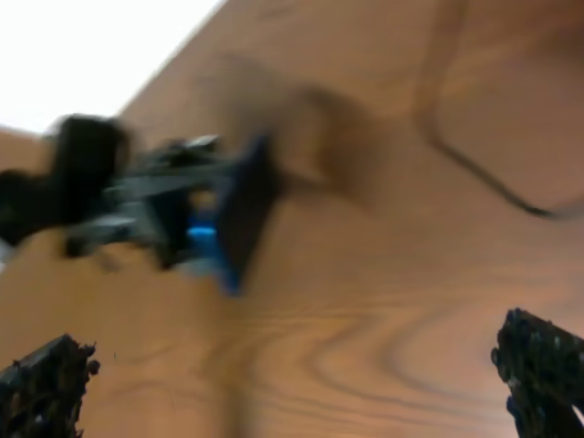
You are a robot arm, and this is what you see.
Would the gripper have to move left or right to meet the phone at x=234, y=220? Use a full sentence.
Measured against the claw, the phone at x=234, y=220 lies left.
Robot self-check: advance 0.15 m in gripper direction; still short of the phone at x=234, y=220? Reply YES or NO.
YES.
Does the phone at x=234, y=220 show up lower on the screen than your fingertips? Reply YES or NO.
NO.
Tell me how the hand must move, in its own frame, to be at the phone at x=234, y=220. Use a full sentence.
You'd move 0.032 m left, 0.071 m down and 0.212 m forward.
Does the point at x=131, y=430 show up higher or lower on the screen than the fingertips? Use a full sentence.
The point at x=131, y=430 is lower in the picture.
